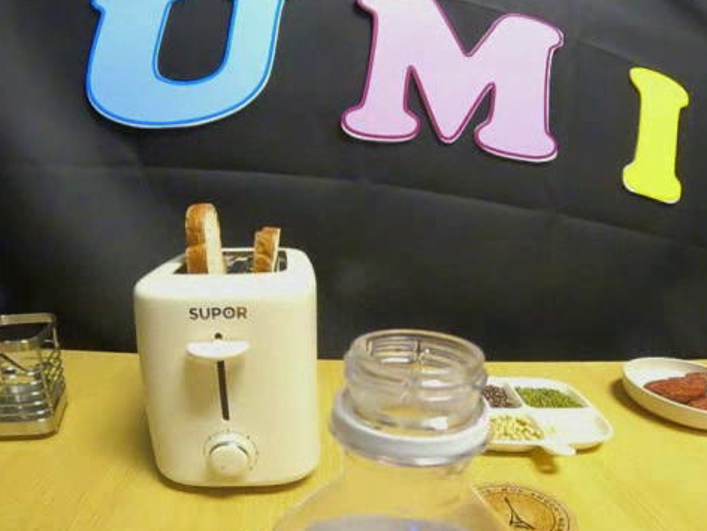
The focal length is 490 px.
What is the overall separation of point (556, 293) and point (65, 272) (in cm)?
72.8

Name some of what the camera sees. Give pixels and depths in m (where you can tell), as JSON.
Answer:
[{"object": "wire holder", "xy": [18, 374]}, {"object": "small plate", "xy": [695, 392], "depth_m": 0.460}, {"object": "divided snack dish", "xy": [546, 412], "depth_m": 0.408}, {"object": "white toaster", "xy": [227, 385], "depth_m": 0.272}, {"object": "round coaster", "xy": [535, 513], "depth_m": 0.262}]

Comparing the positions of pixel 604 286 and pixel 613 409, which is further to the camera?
pixel 604 286

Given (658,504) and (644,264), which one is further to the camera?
(644,264)

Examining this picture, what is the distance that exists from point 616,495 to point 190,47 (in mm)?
749

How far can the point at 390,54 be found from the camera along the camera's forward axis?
0.637 m

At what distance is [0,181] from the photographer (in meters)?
0.539

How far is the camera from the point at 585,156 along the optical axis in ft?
2.361

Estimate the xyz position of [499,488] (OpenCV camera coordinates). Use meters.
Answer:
(0.101, 0.175, 0.295)

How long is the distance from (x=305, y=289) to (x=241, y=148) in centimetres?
39.8

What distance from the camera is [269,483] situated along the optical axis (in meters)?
0.289

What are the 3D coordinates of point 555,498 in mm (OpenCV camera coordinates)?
(140, 183, 283)

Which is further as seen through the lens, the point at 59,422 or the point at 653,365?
the point at 653,365

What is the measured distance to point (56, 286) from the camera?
577 millimetres

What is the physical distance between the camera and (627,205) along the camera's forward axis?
2.469 feet

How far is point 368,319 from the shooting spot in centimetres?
67.4

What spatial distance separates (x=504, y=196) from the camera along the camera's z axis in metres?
0.693

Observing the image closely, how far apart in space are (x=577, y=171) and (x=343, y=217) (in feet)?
1.276
